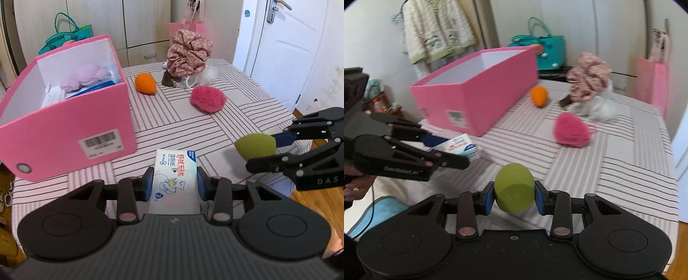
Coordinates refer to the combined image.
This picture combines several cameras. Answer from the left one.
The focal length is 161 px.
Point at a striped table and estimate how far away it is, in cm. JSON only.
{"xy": [236, 86], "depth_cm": 36.9}
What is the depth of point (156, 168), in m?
0.147
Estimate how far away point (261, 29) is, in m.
0.559
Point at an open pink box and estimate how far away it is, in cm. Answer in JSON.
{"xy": [64, 129], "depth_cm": 14.0}
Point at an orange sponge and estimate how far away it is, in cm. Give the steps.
Location: (146, 83)
Edges: (134, 84), (156, 84)
Span in pixels = 156 − 134 = 22 px
Actual span ≈ 4.4 cm
Distance = focal length × actual span / span in pixels = 161 × 4.4 / 22 = 32.2 cm
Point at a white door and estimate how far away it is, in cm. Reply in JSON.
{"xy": [286, 54], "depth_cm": 71.0}
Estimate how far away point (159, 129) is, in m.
0.256
